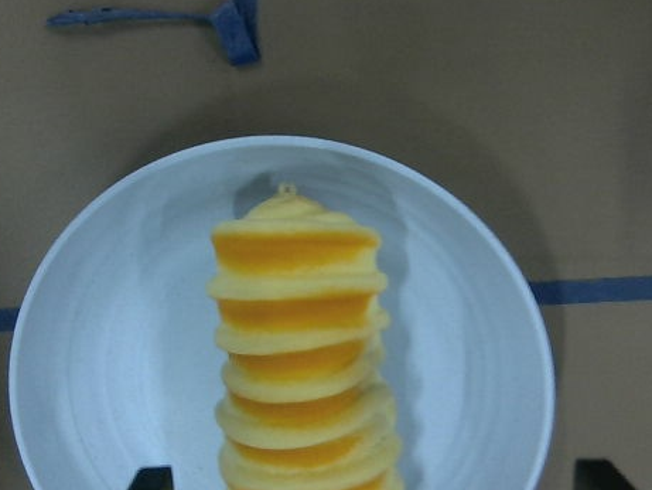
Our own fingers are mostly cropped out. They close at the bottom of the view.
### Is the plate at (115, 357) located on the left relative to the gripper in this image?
Yes

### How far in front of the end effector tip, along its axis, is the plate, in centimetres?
9.9

